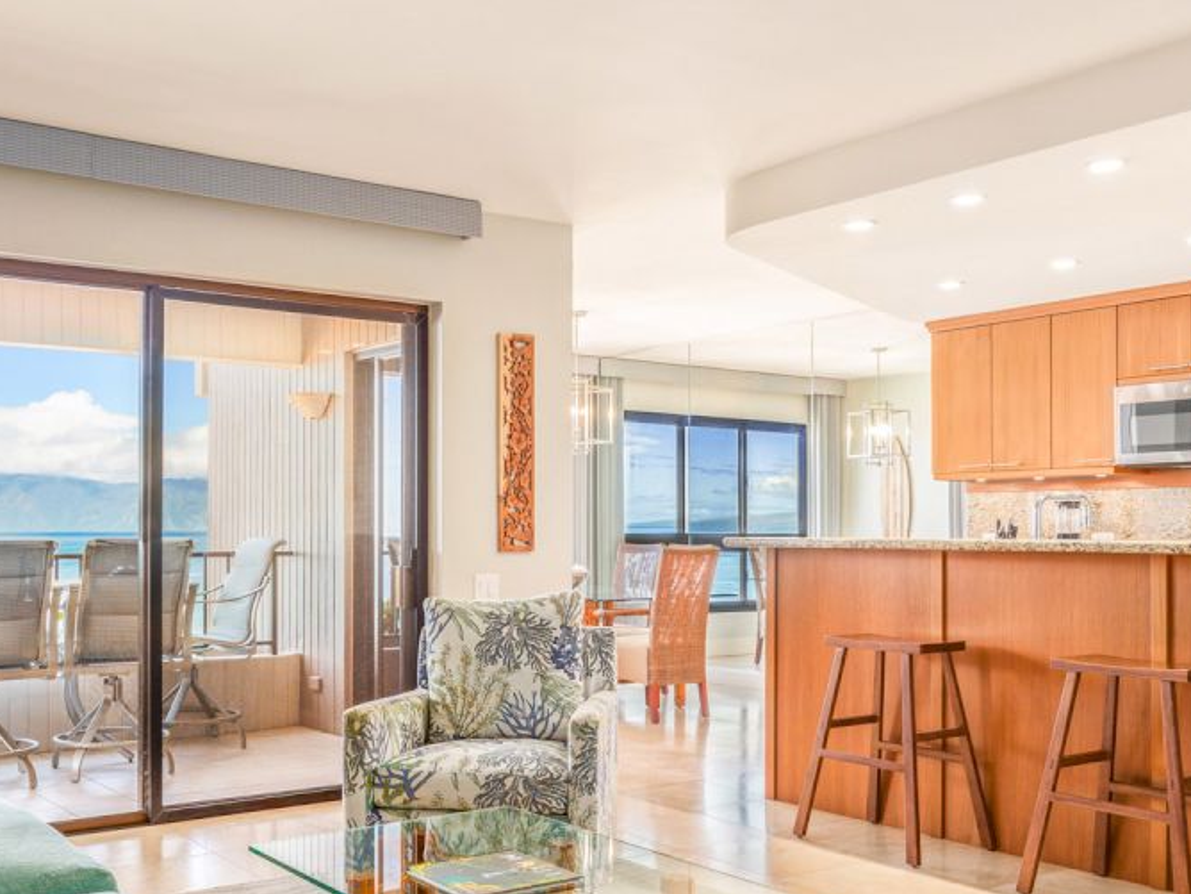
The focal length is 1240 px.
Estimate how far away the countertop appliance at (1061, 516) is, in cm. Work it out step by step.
Edge pixels: (1031, 516), (1092, 516)
Real span ≈ 36.2 cm
Apparent span = 1092 - 1031 = 61 px
Distance from the camera = focal length · real span / apparent span = 1240 · 36.2 / 61 = 735.9 cm
